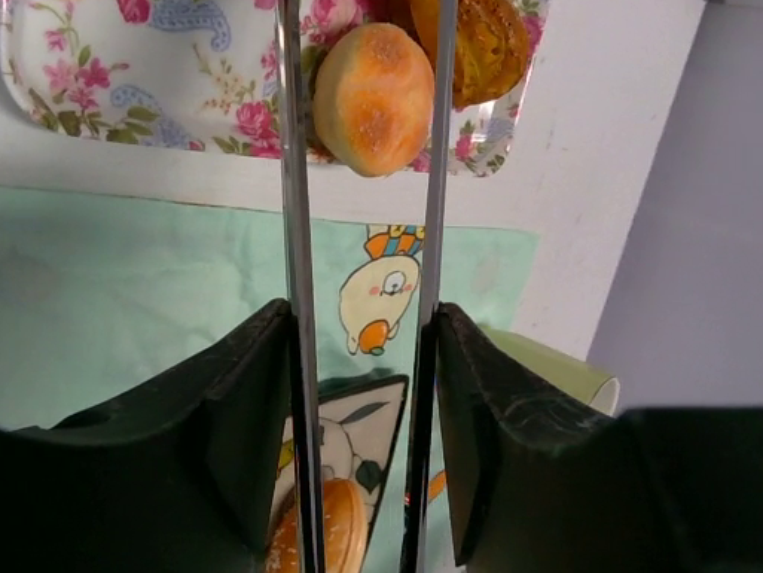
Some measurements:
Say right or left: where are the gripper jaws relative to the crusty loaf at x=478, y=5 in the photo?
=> Left
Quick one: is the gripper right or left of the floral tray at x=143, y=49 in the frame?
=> Right
